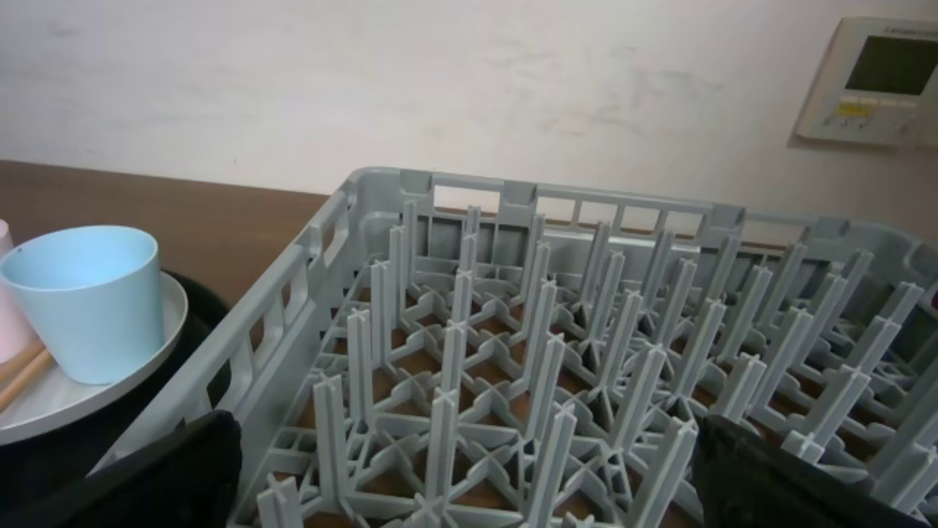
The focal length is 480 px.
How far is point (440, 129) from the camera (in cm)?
58.4
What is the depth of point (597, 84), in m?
0.535
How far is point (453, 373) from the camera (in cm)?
28.1
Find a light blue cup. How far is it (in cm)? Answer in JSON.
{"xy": [81, 299], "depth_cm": 26.6}
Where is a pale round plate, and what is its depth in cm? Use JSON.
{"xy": [163, 336], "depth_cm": 32.9}
